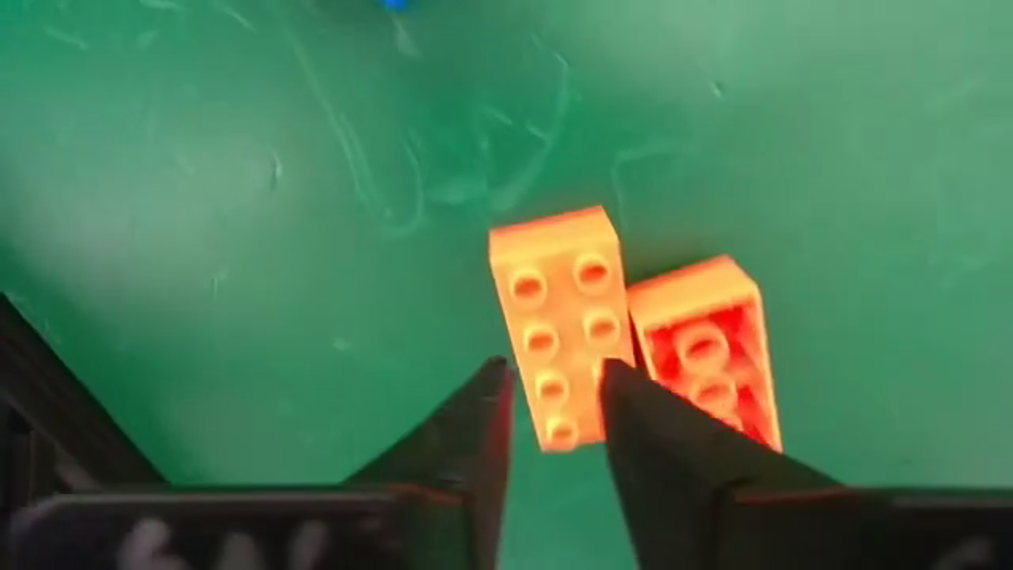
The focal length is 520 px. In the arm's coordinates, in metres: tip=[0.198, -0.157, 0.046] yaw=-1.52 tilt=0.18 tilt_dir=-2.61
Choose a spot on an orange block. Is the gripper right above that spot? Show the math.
Orange block: pixel (556, 323)
Where the gripper would land: (546, 331)
Offset right in the image ~ 0.003 m
Offset up in the image ~ 0.002 m
Image right, in the arm's axes = (cos(yaw), sin(yaw)) = (cos(-1.52), sin(-1.52)) = (0.051, -0.999)
Image up, in the arm's axes = (-sin(yaw), cos(yaw)) = (0.999, 0.051)
Move = offset right * image right + offset up * image up = 0.003 * (0.051, -0.999) + 0.002 * (0.999, 0.051) = (0.002, -0.003) m
Goal = tip + move = (0.198, -0.157) + (0.002, -0.003) = (0.200, -0.160) m
Length of the move = sqrt(0.002**2 + (-0.003)**2) = 0.004 m
Lined up (within 0.02 m)? 0.004 < 0.02, so yes
